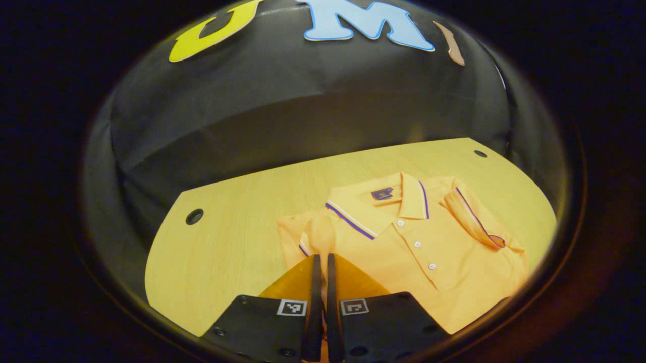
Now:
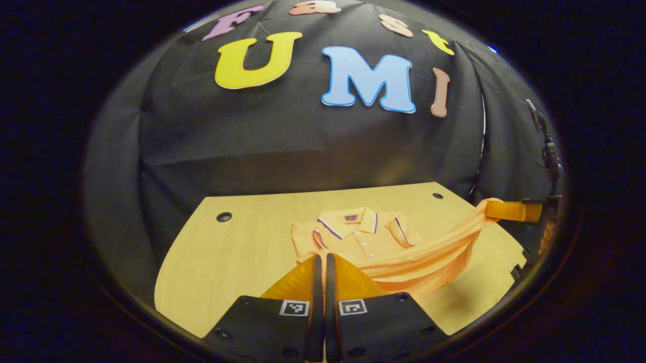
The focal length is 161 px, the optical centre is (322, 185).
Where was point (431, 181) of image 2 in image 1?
[465, 136]
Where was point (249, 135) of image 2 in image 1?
[211, 98]
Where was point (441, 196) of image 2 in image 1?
[484, 155]
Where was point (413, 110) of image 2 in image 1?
[432, 48]
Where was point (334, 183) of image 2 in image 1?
[347, 143]
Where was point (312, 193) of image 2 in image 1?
[315, 162]
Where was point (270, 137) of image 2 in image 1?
[239, 92]
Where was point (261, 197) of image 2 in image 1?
[243, 180]
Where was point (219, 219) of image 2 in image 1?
[189, 220]
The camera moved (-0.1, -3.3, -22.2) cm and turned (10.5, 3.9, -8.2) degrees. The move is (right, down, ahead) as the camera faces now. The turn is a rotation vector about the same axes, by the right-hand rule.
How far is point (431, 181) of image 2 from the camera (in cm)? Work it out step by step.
Same point in image 1: (465, 136)
Lens distortion: too large to triangulate
Depth by eye ≈ 76.9 cm
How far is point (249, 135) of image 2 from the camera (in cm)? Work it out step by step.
Same point in image 1: (211, 98)
Lens distortion: too large to triangulate
Depth by eye ≈ 53.7 cm
